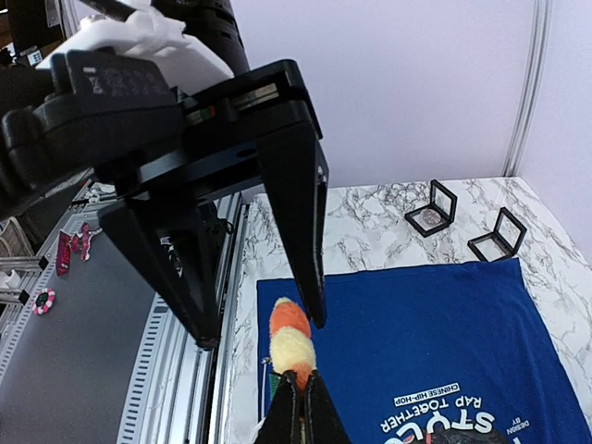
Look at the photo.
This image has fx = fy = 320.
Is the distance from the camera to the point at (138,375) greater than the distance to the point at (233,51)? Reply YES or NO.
YES.
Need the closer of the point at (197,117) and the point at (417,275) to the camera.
point at (197,117)
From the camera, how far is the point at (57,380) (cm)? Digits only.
40
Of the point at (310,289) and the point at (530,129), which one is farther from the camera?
point at (530,129)
